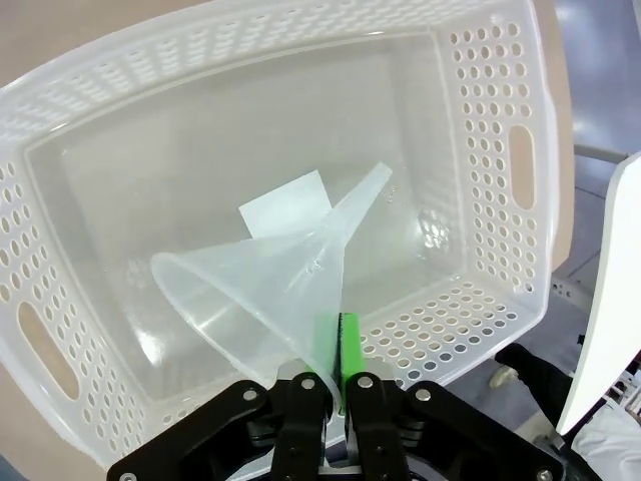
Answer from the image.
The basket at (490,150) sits 21.0 cm from the camera.
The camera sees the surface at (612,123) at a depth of 160.5 cm.
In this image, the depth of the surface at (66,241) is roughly 16.7 cm.
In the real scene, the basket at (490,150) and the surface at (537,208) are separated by 4.8 cm, point to point.
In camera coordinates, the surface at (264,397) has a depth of 9.8 cm.
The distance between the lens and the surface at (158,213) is 18.3 cm.
